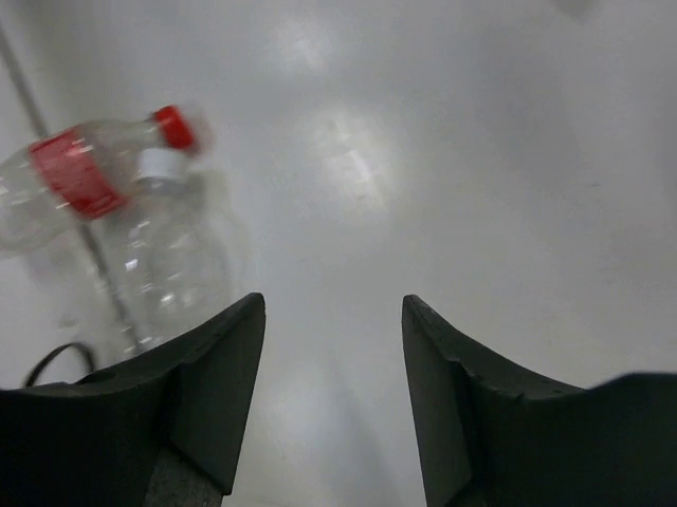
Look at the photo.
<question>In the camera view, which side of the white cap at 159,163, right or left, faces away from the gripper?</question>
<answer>Left.</answer>
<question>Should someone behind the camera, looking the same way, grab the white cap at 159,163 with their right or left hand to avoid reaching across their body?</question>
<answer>Left.</answer>
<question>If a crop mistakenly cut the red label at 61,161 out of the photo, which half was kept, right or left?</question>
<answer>Right.</answer>
